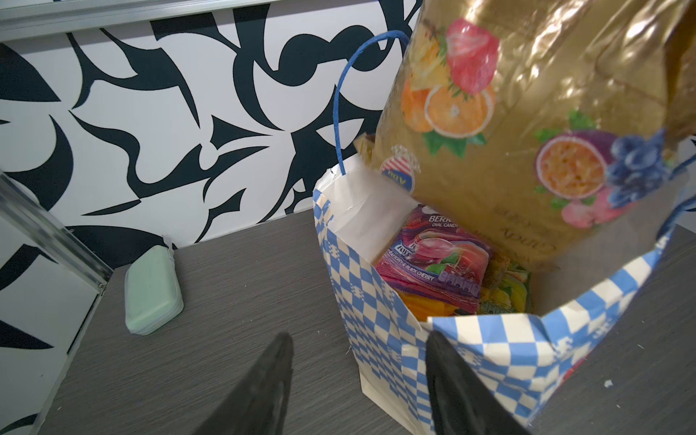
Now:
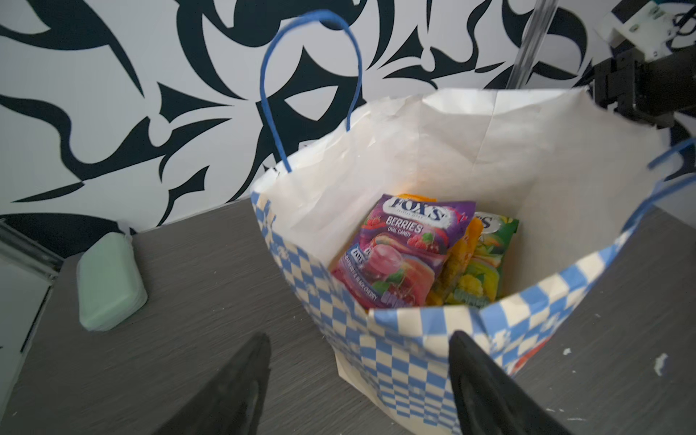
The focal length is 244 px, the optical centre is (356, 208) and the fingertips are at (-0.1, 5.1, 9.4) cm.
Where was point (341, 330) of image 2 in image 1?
[383, 336]
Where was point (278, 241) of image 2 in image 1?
[332, 239]
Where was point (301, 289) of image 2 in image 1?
[346, 290]
